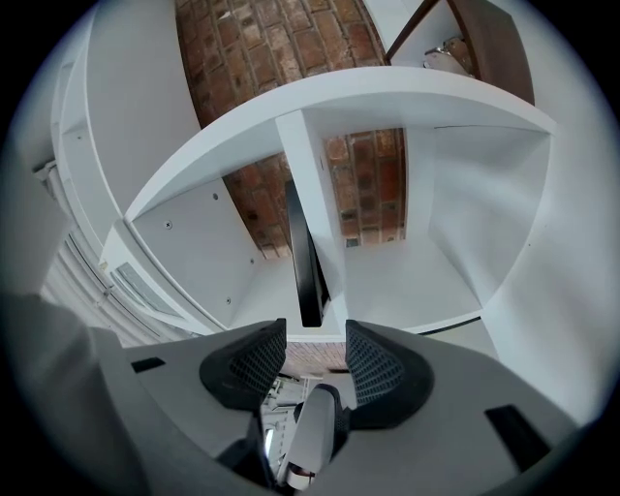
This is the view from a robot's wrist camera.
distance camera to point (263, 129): 0.073 meters
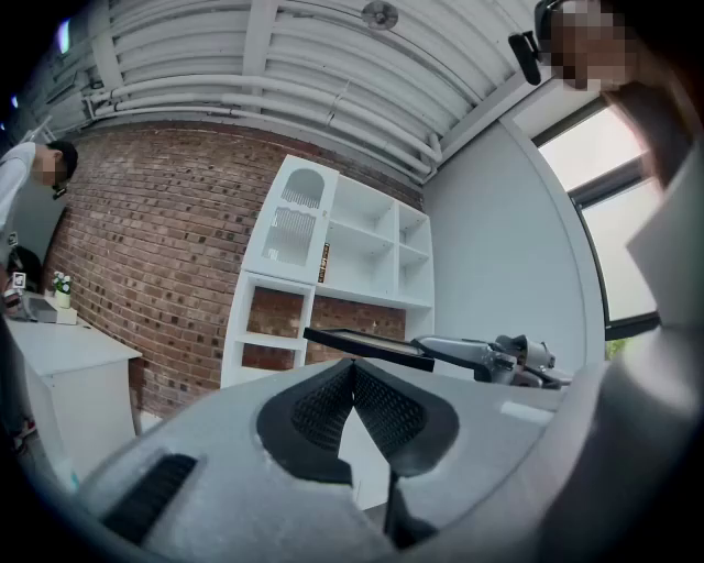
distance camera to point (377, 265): 1.011 meters
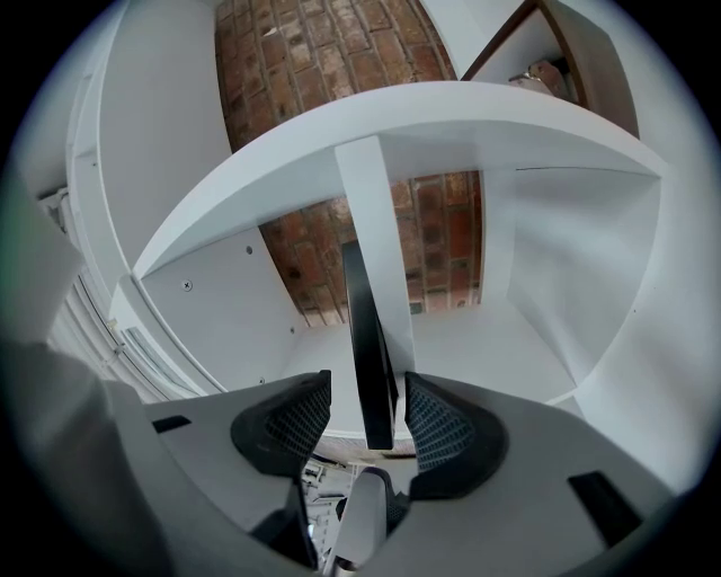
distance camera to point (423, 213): 0.319 meters
